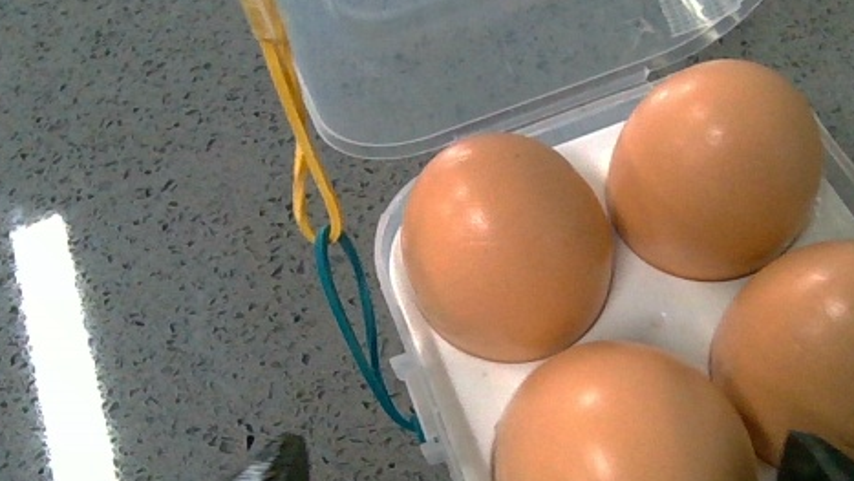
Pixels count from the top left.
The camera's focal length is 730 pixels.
For a 2 cm opening, is the egg at x=715, y=171 narrow enough? Return a boolean.
false
From where this photo was taken, how far away is the egg at x=715, y=171?
13.6 cm
distance the box at x=549, y=39 and the egg at x=715, y=171
6.5 cm
Please tell me the depth of the box at x=549, y=39 as seen from the camera.
18.0 cm
